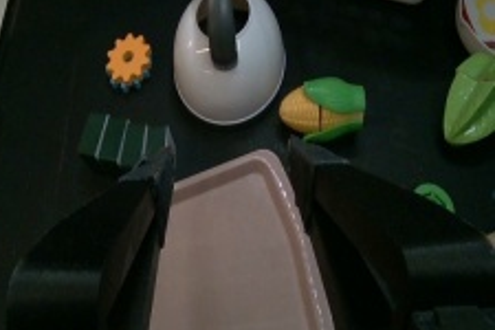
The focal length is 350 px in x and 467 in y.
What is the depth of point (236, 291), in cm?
30.4
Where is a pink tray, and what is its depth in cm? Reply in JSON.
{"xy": [240, 309], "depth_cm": 29.8}
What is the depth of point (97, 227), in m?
0.09
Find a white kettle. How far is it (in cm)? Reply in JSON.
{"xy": [229, 58], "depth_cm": 31.4}
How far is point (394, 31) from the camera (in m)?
0.40
